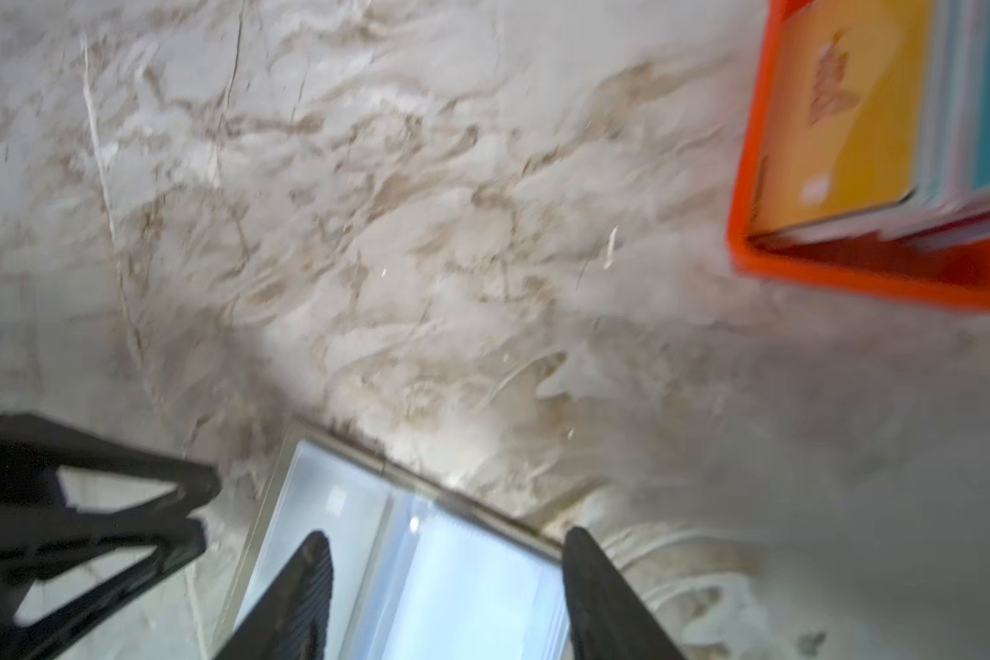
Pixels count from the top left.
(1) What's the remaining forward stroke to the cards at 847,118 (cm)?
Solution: 9.0 cm.
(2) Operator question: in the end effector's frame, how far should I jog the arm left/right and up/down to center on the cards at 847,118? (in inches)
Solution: In the gripper's own frame, pointing the fingers straight at the cards at 847,118 calls for a shift of 5.2 in right and 2.9 in up.
